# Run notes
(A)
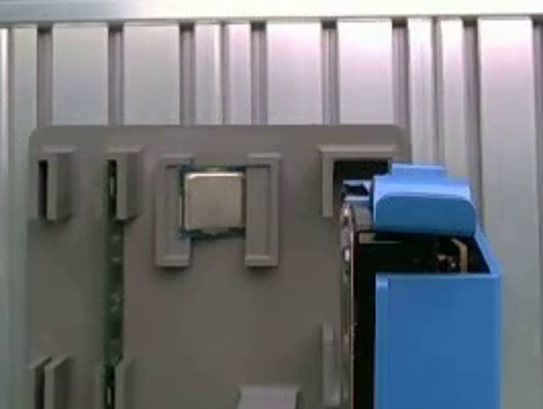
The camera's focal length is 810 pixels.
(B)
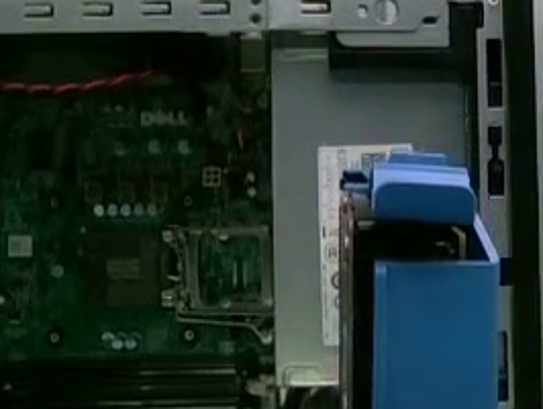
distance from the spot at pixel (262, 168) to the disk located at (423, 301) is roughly 33.1 centimeters
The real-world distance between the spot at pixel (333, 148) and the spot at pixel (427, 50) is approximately 5.3 centimeters.
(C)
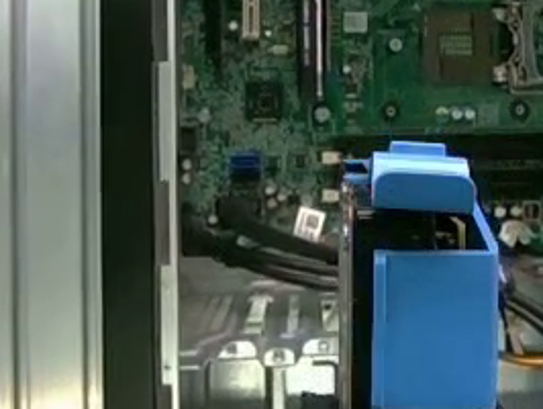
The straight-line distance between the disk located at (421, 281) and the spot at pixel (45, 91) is 39.0 centimeters.
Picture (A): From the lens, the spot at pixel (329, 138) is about 43.9 centimeters away.
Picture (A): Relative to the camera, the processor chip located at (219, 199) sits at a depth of 43.5 centimeters.
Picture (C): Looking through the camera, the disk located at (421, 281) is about 12.5 centimeters away.
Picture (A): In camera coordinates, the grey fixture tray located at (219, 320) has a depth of 44.9 centimeters.
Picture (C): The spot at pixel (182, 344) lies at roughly 35.4 centimeters from the camera.
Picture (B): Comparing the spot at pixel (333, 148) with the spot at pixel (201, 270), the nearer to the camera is the spot at pixel (333, 148).
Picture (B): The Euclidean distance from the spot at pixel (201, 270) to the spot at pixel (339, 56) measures 19.5 centimeters.
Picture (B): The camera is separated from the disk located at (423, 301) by 12.8 centimeters.
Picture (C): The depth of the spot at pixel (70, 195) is 48.0 centimeters.
